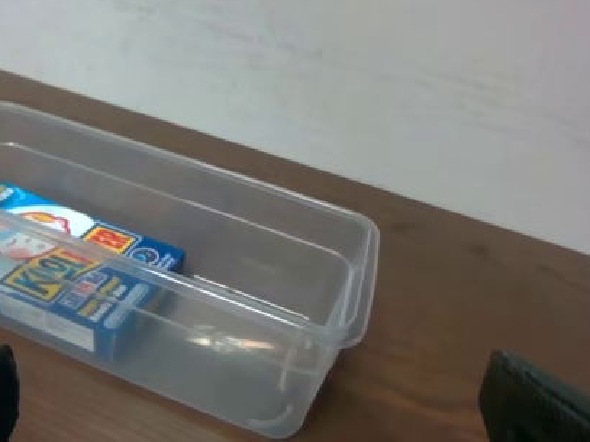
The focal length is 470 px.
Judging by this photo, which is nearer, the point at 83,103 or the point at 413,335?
the point at 413,335

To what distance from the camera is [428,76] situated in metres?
0.55

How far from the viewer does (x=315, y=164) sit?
0.63 meters

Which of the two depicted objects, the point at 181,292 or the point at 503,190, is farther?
the point at 503,190

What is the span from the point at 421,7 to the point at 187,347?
44.1 cm

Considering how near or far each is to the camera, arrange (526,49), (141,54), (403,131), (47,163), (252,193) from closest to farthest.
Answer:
(252,193), (47,163), (526,49), (403,131), (141,54)

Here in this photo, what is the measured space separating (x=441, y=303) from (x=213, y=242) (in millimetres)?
217

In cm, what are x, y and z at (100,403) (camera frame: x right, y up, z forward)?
(-11.4, -10.7, 26.6)

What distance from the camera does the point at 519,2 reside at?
1.611ft

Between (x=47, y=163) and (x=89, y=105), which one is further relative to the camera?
(x=89, y=105)

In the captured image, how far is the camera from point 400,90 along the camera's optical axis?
56.0 cm

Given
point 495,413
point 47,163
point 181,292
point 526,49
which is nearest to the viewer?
point 495,413

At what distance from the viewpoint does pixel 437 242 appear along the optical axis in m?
0.53

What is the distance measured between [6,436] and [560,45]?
570 millimetres

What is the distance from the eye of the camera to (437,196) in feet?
1.99

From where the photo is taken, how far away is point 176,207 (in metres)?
0.35

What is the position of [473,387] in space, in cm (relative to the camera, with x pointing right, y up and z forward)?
(12.9, -12.2, 35.8)

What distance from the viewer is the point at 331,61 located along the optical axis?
565 millimetres

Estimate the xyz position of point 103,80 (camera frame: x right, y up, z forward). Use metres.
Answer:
(-0.280, 0.206, 0.659)

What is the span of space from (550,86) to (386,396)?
1.258 ft

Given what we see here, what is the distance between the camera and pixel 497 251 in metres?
0.55

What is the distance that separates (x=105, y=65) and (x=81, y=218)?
393 millimetres

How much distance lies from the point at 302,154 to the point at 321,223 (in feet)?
1.03
